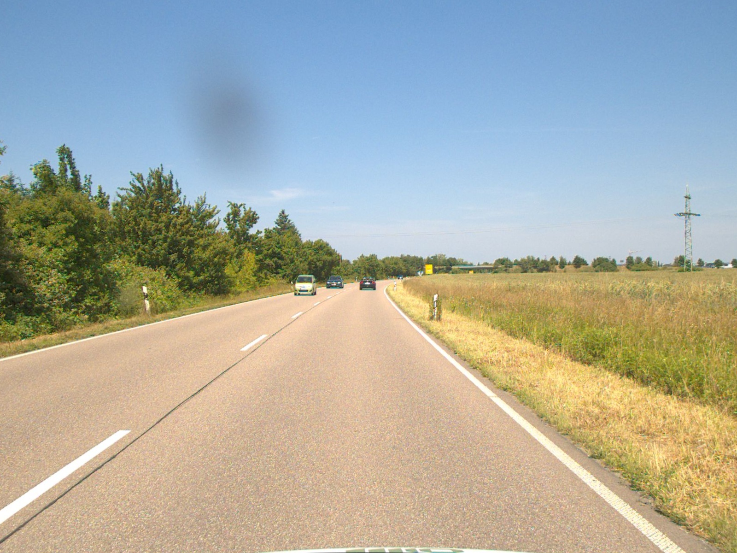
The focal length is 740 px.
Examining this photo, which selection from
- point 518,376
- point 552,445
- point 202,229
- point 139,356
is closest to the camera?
point 552,445

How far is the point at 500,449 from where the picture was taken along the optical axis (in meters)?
6.76

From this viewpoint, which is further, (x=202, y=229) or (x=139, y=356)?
(x=202, y=229)

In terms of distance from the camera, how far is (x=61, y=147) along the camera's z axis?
88.9ft

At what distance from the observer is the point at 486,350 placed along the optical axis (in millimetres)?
15022

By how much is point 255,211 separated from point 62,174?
4575 cm

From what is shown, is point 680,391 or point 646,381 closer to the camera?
point 680,391

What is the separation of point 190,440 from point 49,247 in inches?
768

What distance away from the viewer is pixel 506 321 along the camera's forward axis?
21.1m

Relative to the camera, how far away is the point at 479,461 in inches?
246

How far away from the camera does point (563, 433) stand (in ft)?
24.4

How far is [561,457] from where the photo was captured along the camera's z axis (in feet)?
20.8

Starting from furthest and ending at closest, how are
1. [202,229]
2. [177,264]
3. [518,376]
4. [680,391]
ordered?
[202,229] → [177,264] → [518,376] → [680,391]

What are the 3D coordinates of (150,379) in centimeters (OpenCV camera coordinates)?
(-319, 145, 1088)

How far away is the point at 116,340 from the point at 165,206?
27.2m

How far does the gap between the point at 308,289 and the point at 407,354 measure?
142ft

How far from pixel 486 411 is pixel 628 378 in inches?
133

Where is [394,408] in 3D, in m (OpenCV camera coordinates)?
(0.31, 1.48, 8.74)

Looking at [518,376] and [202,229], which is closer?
[518,376]

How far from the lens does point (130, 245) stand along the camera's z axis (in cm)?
4242

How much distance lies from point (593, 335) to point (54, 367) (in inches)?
366

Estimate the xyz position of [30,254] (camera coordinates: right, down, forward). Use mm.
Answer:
(-10193, -633, 22360)

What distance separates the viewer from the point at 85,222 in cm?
2730
